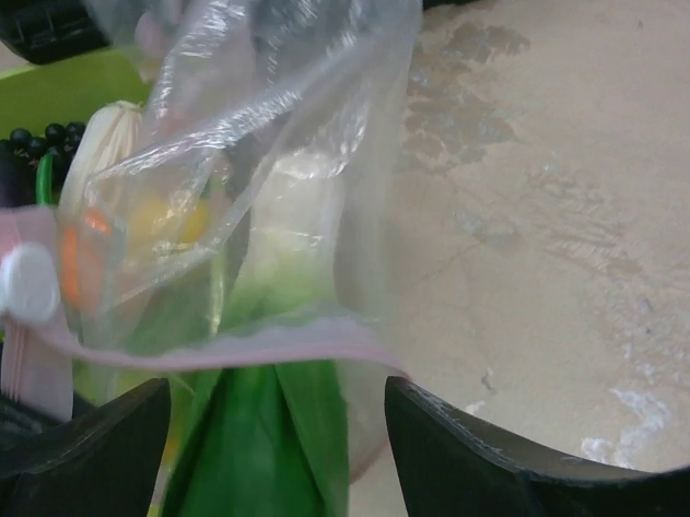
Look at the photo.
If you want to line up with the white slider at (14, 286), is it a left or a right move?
Left
